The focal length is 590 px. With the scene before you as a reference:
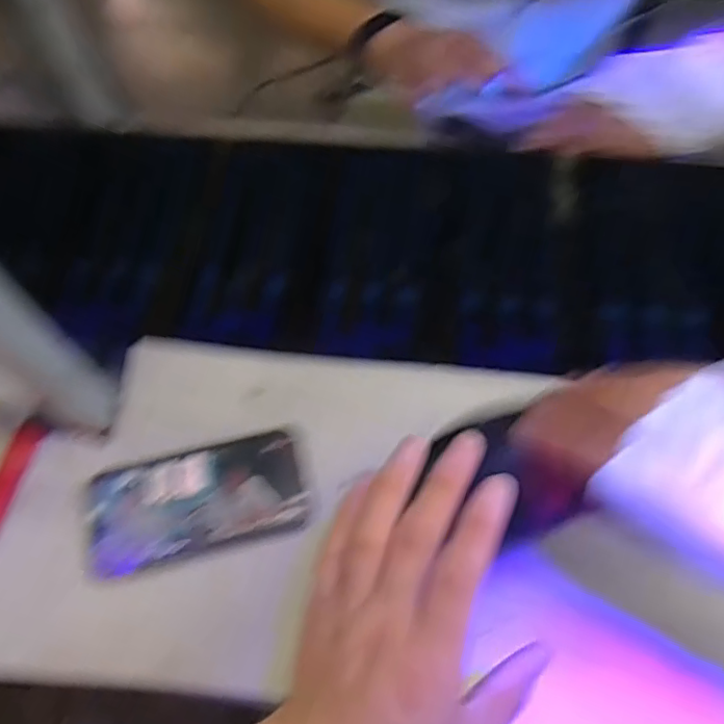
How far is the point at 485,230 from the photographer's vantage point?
0.630m

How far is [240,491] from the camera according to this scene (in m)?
0.434

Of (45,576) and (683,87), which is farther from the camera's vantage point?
(45,576)

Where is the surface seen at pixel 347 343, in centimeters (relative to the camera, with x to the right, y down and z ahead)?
(-1.4, -1.8, 57.6)

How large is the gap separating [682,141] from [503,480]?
0.838 ft

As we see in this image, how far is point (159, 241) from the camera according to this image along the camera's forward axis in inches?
24.38

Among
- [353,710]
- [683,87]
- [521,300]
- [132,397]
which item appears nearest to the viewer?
[353,710]

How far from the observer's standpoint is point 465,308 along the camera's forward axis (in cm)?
59.9

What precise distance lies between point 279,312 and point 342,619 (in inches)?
14.77

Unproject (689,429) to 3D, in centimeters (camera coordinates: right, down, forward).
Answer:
(14.9, 3.0, 26.7)

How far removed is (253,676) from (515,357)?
1.162 ft

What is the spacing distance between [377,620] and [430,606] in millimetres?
26

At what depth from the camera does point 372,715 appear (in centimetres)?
25.2

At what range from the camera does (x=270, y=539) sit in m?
0.423

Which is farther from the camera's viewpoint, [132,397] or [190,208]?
[190,208]

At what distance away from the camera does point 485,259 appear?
24.43 inches

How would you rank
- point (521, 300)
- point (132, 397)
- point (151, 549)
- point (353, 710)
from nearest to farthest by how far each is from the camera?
point (353, 710), point (151, 549), point (132, 397), point (521, 300)

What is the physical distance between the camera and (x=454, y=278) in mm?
615

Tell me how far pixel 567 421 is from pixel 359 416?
0.201 metres

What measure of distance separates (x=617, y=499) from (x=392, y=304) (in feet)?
1.193

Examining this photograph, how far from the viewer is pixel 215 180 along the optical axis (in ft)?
2.063

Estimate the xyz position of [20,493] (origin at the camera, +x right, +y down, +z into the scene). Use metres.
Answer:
(-0.258, 0.099, 0.443)

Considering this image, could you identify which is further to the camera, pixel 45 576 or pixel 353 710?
pixel 45 576
